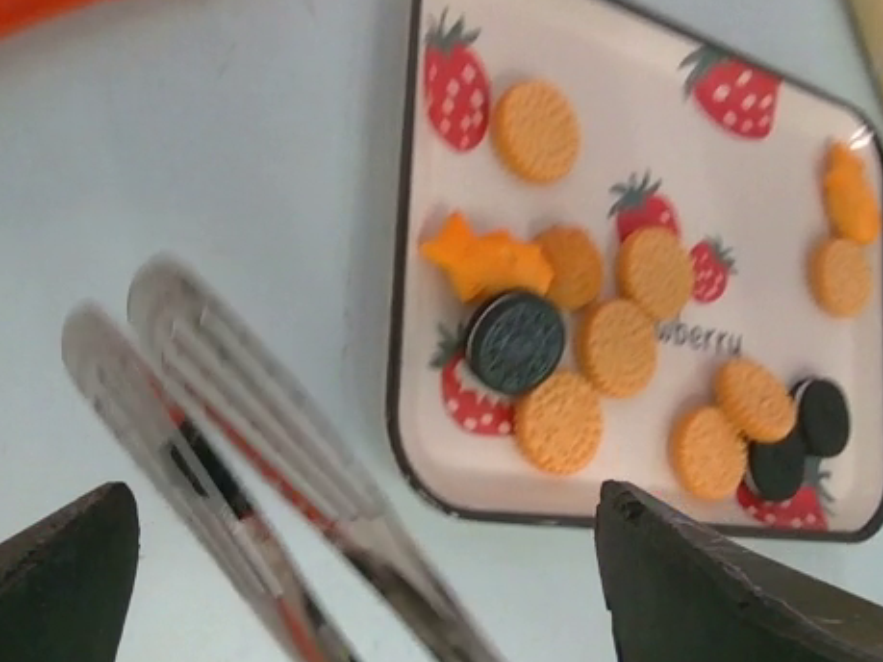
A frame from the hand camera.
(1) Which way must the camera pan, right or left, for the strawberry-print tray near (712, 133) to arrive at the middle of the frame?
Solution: right
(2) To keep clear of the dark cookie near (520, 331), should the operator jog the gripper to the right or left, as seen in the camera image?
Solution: left
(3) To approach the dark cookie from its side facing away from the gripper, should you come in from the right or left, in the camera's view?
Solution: right
